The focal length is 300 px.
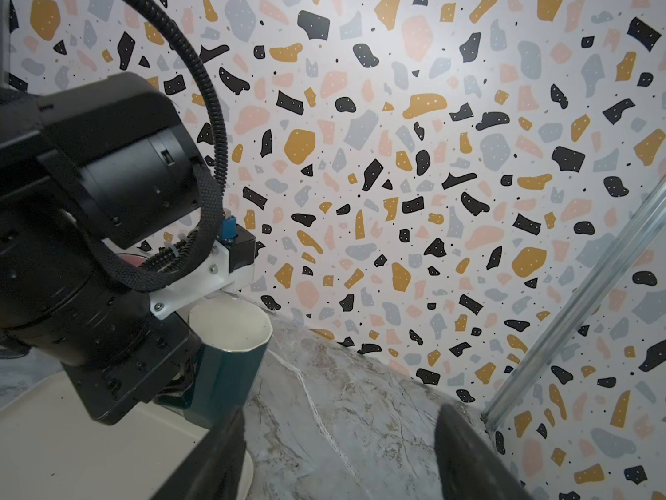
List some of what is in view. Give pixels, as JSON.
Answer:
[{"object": "mug", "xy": [230, 355]}]

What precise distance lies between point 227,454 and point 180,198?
0.13 m

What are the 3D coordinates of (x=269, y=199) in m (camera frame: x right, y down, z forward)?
(-0.132, -0.097, 0.622)

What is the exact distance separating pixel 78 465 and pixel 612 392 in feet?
2.47

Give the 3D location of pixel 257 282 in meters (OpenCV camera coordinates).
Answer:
(-0.171, 0.069, 0.683)

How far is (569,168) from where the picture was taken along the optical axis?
1.757 feet

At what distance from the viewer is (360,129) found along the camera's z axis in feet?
1.84

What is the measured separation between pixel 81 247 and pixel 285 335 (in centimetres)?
48.9

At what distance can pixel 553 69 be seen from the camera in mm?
496

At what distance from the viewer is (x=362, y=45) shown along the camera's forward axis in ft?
1.70

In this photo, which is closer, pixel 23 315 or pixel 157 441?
pixel 23 315

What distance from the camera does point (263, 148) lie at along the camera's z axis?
591 millimetres

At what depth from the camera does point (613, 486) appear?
1.437ft

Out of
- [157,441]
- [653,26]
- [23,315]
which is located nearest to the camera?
[23,315]

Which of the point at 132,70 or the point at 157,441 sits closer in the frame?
the point at 157,441

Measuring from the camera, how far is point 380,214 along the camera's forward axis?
0.60 meters

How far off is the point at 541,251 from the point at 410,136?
0.34 meters

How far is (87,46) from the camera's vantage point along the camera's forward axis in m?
0.57
